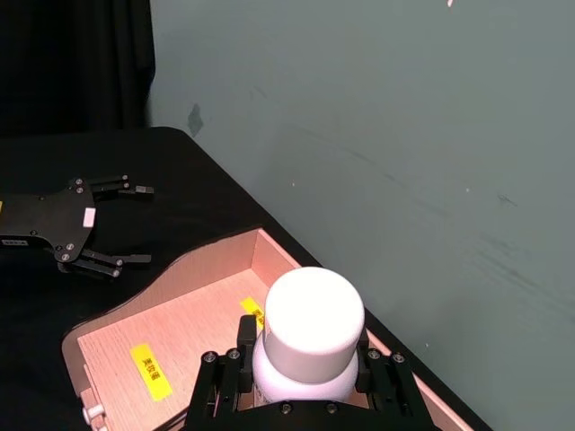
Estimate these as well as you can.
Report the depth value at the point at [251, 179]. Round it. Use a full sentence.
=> The point at [251, 179] lies at roughly 26 in from the camera.
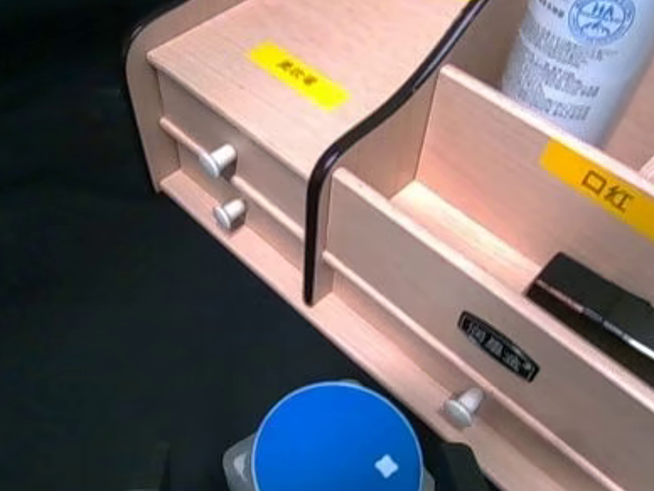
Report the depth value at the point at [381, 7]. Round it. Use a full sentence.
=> The point at [381, 7] lies at roughly 12 in from the camera.
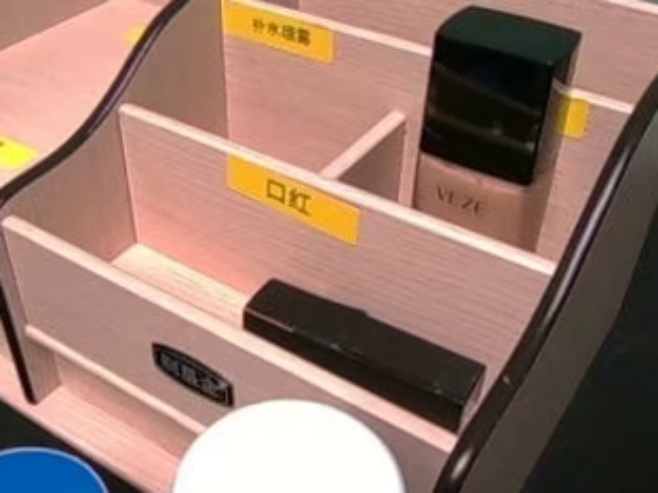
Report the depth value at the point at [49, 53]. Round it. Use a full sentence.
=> The point at [49, 53] lies at roughly 14 in from the camera.
